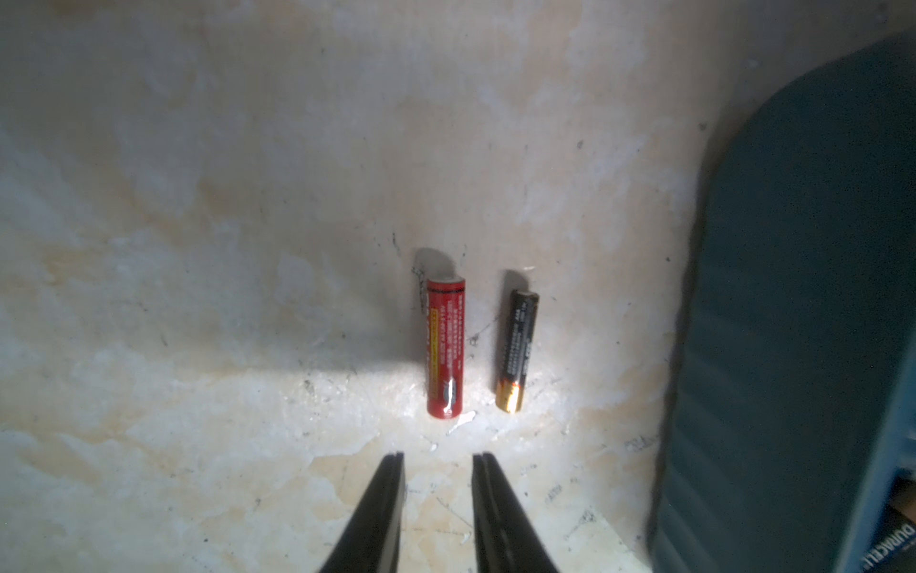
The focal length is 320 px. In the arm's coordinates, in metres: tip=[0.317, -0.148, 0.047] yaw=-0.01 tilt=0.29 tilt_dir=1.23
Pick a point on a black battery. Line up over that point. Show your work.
Black battery: at (517, 351)
Where the gripper would land: (441, 426)
Gap right in the image: about 0.028 m
Gap up in the image: about 0.024 m
Image right, in the arm's axes = (cos(yaw), sin(yaw)) = (cos(-0.01), sin(-0.01)) = (1.000, -0.010)
Image up, in the arm's axes = (-sin(yaw), cos(yaw)) = (0.010, 1.000)
Move = gap right * image right + gap up * image up = 0.028 * (1.000, -0.010) + 0.024 * (0.010, 1.000) = (0.028, 0.024) m
New position = tip + move = (0.317, -0.148) + (0.028, 0.024) = (0.345, -0.124) m
Length of the move = sqrt(0.028^2 + 0.024^2) = 0.037 m
Lined up before moving (within 0.02 m)? 0.037 >= 0.02, so no
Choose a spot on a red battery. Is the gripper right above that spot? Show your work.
Red battery: at (446, 347)
Where the gripper would land: (441, 426)
Gap right in the image: about 0.002 m
Gap up in the image: about 0.028 m
Image right, in the arm's axes = (cos(yaw), sin(yaw)) = (cos(-0.01), sin(-0.01)) = (1.000, -0.010)
Image up, in the arm's axes = (-sin(yaw), cos(yaw)) = (0.010, 1.000)
Move = gap right * image right + gap up * image up = 0.002 * (1.000, -0.010) + 0.028 * (0.010, 1.000) = (0.002, 0.028) m
New position = tip + move = (0.317, -0.148) + (0.002, 0.028) = (0.319, -0.120) m
Length of the move = sqrt(0.002^2 + 0.028^2) = 0.028 m
Lined up (within 0.02 m)? 0.028 >= 0.02, so no
